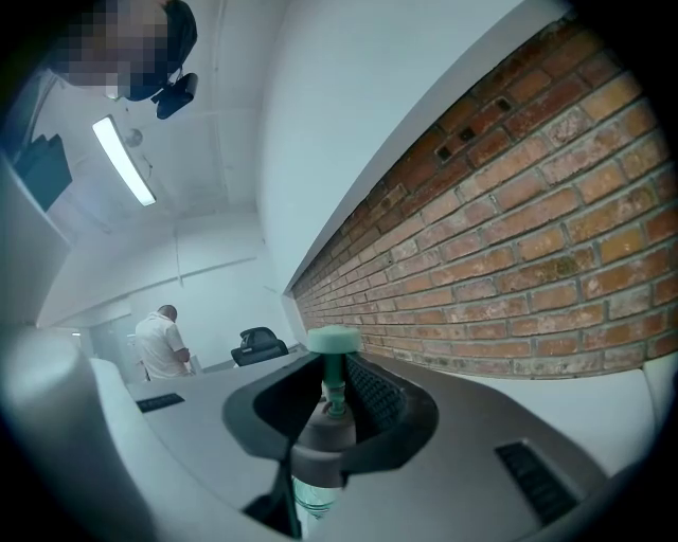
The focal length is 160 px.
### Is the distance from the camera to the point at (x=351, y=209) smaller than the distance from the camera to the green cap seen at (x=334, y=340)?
no

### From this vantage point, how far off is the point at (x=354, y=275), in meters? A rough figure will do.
Around 0.81 m.

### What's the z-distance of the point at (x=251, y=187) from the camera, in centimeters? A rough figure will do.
222 cm, roughly.

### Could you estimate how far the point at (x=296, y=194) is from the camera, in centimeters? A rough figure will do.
The depth is 83 cm.

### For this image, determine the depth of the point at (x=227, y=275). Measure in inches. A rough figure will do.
Its depth is about 85 in.

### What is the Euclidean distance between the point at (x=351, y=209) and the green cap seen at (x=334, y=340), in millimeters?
~579 mm

